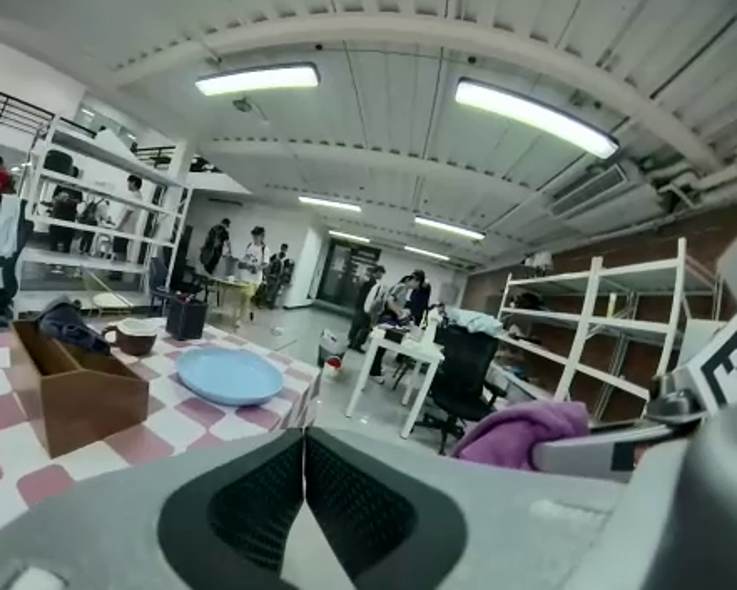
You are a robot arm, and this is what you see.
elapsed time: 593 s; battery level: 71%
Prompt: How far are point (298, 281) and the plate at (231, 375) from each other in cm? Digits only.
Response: 472

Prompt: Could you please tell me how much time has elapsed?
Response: The elapsed time is 593 seconds.

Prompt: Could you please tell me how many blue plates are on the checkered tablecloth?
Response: There is one blue plate on the checkered tablecloth.

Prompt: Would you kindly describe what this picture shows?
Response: A wide-angle view past a gripper shows a large indoor workspace with a checkered table, white shelves, a black chair, and several people in the background under bright ceiling lights.

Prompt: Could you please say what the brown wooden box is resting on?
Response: The brown wooden box is resting on the table with the checkered cloth.

